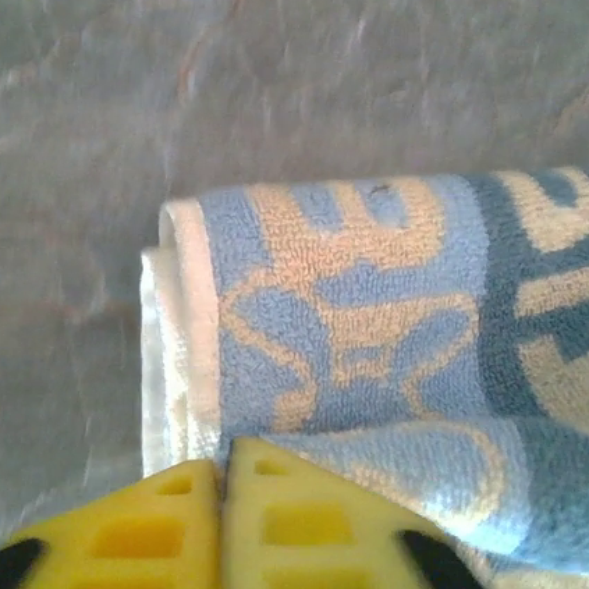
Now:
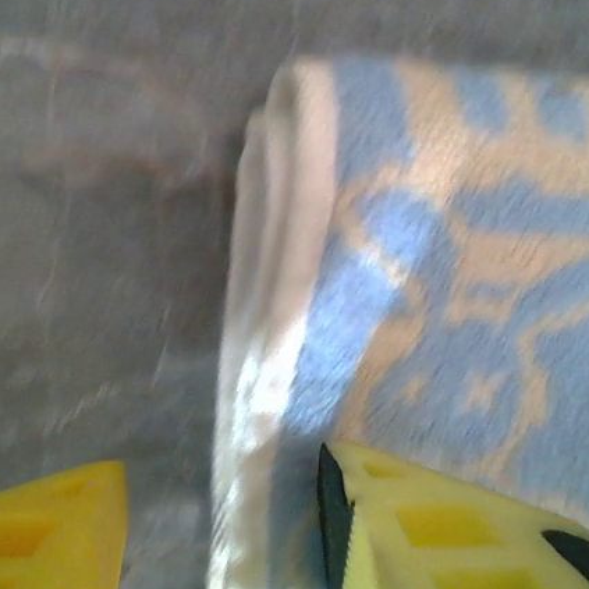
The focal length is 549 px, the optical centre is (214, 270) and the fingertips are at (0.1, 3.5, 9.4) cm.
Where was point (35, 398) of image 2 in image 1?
out of view
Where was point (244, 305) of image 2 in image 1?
[159, 403]
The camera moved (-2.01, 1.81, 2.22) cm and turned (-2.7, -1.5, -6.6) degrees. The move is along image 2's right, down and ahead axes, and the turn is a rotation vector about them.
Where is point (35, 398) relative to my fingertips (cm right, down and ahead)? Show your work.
Match in image 1: out of view, so can't triangulate
Estimated depth: about 10.4 cm
Right of the camera = (x - centre x) * depth / focal length = (35 - 214) * 10.4 / 549 = -3.4 cm
Down from the camera = (y - centre y) * depth / focal length = (398 - 270) * 10.4 / 549 = 2.4 cm
Offset = (right, down, depth) - fingertips = (-3.4, 2.4, 10.4) - (0.1, 3.5, 9.4) = (-3.5, -1.1, 1.0) cm
If I closed now, would that point be between the fingertips? maybe
